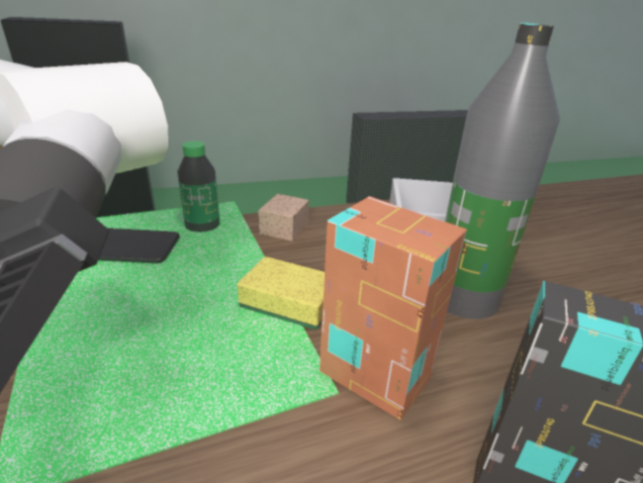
Prompt: Work out how far the box at pixel column 283, row 217 is from the camera's viewpoint.
Response: ~63.0 centimetres

Prompt: does the camera sit more than 80 centimetres from the sponge at pixel column 284, row 292
Return a boolean.
Response: false

Prompt: Is point column 605, row 436 nearer to the camera than the bottle at pixel column 502, row 171, or the other way round?
Response: point column 605, row 436

Prompt: Find the distance between the box at pixel column 283, row 217 and point column 117, row 52.
Response: ~157.6 centimetres

